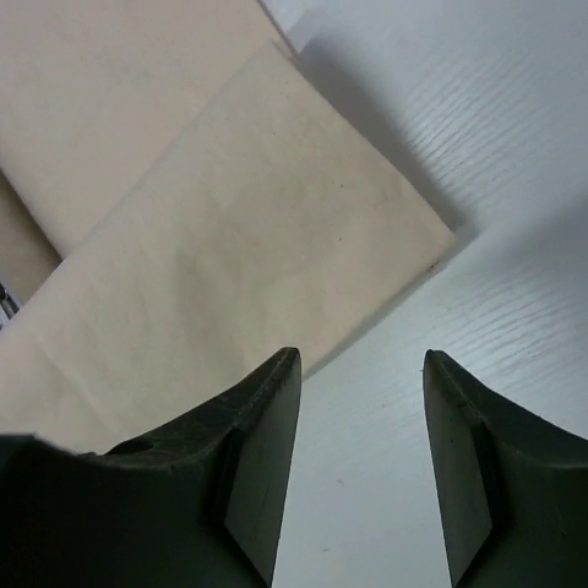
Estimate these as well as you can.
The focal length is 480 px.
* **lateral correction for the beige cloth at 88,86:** left
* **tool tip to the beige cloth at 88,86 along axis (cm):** 17.8
